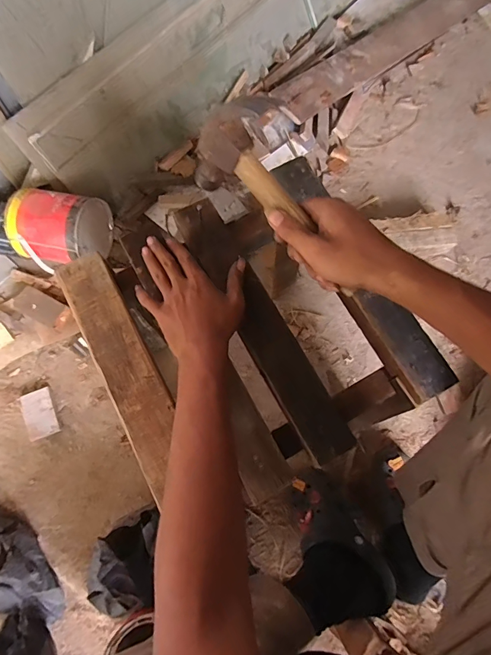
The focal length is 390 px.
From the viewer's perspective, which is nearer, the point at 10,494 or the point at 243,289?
the point at 243,289

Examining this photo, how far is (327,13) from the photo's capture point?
1148 millimetres

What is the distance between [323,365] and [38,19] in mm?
893

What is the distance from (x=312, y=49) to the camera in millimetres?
1100

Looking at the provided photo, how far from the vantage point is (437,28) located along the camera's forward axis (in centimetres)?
116.2

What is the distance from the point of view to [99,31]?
821 millimetres

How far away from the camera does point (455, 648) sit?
0.450m

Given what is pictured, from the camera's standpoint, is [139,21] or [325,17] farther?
[325,17]

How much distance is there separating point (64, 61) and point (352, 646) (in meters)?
1.178

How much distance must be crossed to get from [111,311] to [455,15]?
1.425 meters

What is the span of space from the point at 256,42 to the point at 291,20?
139 millimetres

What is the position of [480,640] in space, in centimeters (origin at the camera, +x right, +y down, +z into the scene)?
(26.4, 35.1, 43.6)

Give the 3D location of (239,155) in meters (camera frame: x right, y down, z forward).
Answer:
(-0.006, -0.164, 0.371)

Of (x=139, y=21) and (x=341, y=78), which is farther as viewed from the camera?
(x=341, y=78)

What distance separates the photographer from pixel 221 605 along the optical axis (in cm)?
25.3

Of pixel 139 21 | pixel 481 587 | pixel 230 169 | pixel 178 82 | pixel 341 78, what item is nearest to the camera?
pixel 230 169

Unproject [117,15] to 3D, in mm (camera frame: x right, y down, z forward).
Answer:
(-274, -666, 829)

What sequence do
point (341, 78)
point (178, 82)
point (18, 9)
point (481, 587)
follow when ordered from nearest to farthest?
point (481, 587)
point (18, 9)
point (178, 82)
point (341, 78)

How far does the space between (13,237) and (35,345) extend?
9.21 inches

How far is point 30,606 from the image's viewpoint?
703mm

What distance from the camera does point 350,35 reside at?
3.716 ft

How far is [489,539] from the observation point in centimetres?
42.3

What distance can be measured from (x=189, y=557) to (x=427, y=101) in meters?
1.253
